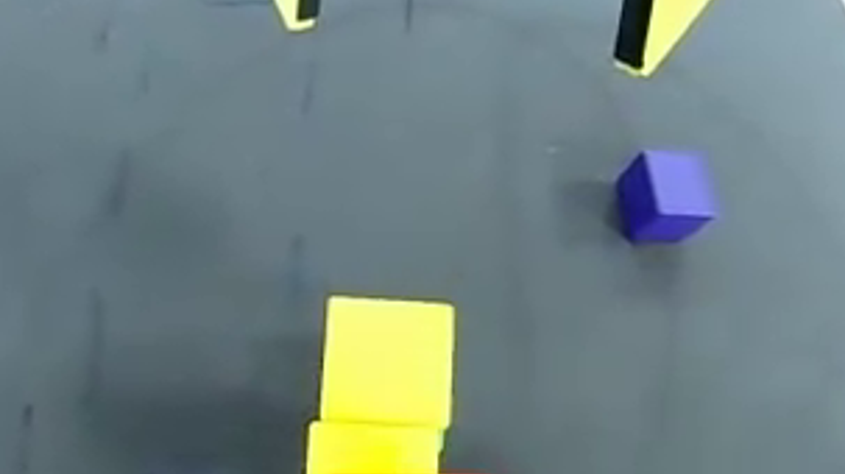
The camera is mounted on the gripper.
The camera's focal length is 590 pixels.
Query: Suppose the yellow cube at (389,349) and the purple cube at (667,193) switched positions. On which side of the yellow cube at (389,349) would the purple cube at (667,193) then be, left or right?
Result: Left.
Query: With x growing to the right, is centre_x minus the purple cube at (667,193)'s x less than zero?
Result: Yes.
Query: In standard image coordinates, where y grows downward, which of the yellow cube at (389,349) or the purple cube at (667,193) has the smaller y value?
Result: The purple cube.
